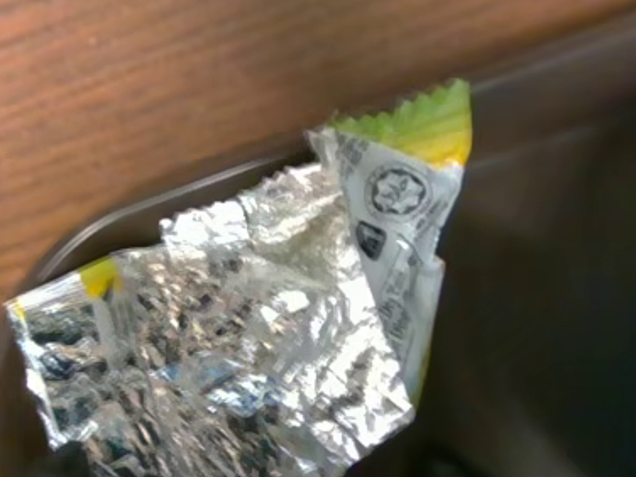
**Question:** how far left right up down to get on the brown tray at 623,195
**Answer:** 81 millimetres right, 37 millimetres up

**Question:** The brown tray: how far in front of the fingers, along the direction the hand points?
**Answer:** Approximately 41 millimetres

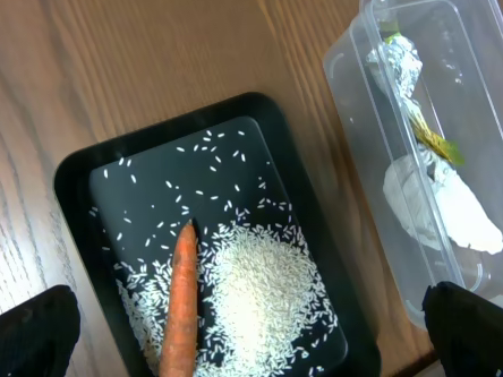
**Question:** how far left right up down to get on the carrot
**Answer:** 53 millimetres left, 168 millimetres down

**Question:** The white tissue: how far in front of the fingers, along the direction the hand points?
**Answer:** Approximately 215 millimetres

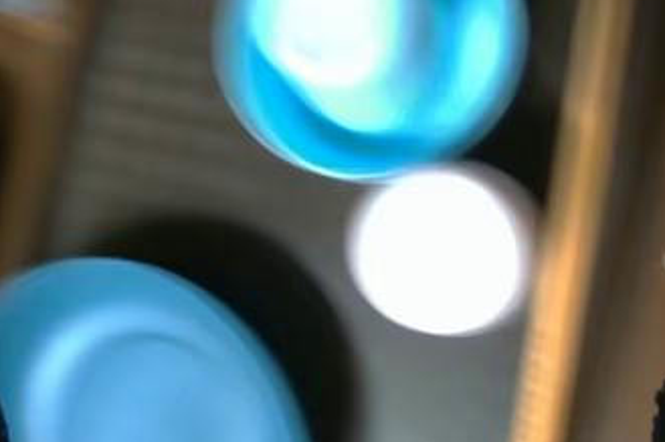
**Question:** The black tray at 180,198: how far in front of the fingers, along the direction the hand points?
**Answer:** Approximately 235 millimetres

